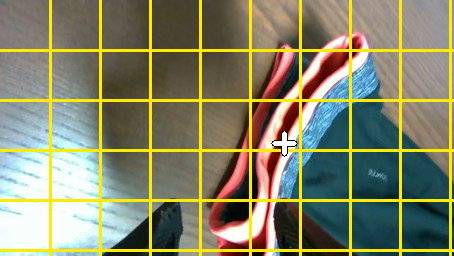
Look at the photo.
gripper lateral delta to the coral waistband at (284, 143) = right by 3.8 centimetres
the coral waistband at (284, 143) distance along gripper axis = 6.4 centimetres
